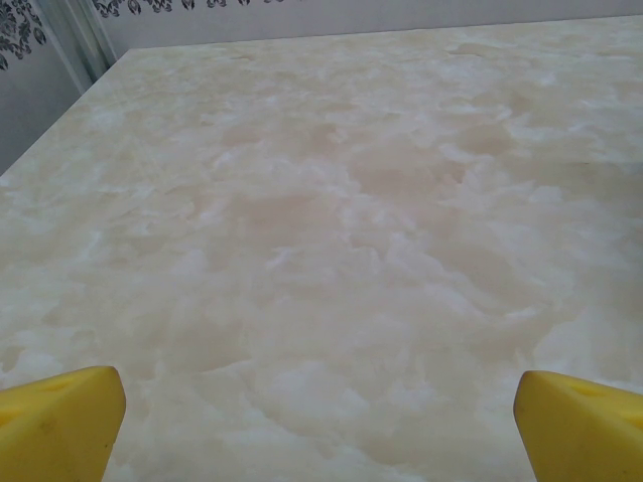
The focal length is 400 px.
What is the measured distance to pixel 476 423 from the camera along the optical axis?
14.6 cm

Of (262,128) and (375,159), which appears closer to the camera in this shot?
(375,159)

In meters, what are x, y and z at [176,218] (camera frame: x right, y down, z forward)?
(-0.088, -0.013, 0.239)

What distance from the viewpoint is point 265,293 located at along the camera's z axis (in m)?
0.196

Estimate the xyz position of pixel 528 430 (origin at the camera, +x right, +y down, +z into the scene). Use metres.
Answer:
(0.047, 0.043, 0.090)

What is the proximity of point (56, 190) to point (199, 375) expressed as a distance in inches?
7.59

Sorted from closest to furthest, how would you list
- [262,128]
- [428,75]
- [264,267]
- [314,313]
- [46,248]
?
[314,313] → [264,267] → [46,248] → [262,128] → [428,75]

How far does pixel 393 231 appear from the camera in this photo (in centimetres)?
21.6

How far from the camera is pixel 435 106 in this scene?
0.300 m

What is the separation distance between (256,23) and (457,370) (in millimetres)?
399

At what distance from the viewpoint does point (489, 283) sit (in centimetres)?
18.8

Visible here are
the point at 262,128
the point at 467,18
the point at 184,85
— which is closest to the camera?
the point at 262,128

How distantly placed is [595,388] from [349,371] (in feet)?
0.319

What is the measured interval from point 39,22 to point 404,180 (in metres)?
0.402

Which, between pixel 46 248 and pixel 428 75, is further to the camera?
pixel 428 75

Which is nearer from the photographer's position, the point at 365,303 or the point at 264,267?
the point at 365,303

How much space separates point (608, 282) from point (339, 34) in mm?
349

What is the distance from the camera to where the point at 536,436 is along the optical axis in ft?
0.284

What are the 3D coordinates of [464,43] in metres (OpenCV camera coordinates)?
(0.133, -0.184, 0.370)

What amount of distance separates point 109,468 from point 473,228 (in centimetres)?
19.7

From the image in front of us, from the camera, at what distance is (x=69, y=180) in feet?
0.915

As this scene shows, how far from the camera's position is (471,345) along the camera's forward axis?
16.7 centimetres

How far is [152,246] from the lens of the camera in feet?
0.741
